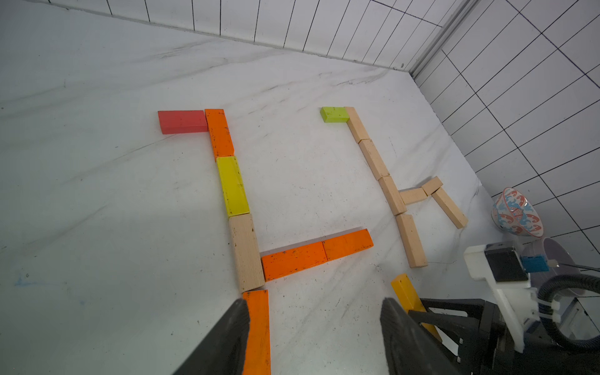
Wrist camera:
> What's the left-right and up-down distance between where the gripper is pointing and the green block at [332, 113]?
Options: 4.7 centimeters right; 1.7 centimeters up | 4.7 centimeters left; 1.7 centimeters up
4.7 centimeters right; 1.7 centimeters up
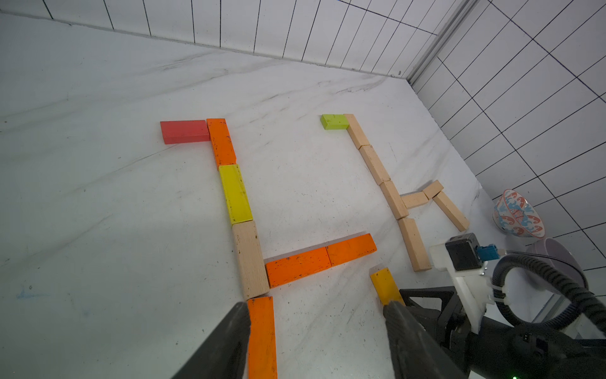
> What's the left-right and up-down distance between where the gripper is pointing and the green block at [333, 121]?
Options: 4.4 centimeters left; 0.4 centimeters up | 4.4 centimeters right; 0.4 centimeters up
4.4 centimeters right; 0.4 centimeters up
